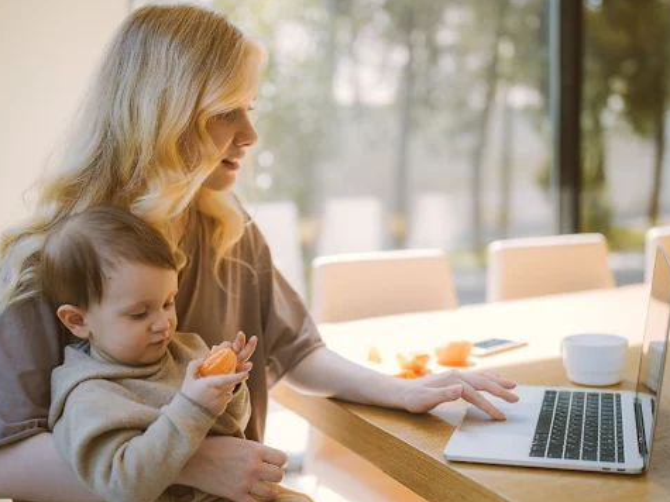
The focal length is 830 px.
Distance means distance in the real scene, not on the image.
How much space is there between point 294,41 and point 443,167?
1.04 m

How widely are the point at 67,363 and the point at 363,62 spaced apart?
10.2 feet

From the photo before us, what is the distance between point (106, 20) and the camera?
125 inches

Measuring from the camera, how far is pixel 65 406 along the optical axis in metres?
1.21

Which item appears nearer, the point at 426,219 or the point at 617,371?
the point at 617,371

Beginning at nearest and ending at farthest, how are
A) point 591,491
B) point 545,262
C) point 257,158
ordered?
point 591,491 < point 545,262 < point 257,158

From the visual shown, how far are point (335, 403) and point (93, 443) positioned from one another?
21.1 inches

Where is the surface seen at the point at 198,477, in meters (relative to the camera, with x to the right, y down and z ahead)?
(-0.21, 0.34, 1.25)

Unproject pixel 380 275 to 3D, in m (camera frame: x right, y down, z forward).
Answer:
(0.14, 0.08, 2.54)

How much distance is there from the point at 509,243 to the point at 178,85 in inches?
67.7

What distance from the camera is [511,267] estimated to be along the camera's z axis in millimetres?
2847

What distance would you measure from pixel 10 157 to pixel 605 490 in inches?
101

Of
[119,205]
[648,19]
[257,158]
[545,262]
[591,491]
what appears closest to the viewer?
[591,491]

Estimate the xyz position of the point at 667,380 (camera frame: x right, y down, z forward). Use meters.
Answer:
(0.66, 0.26, 1.65)

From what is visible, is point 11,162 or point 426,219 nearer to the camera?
point 11,162

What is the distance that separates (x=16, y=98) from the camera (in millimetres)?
3036

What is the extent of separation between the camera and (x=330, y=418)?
1.59 m

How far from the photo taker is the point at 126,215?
131cm

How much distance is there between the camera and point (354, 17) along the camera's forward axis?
4079mm

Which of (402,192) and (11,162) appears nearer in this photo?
(11,162)

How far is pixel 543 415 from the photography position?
1.40 meters

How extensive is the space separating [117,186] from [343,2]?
9.43ft

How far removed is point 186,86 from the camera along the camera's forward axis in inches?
55.5
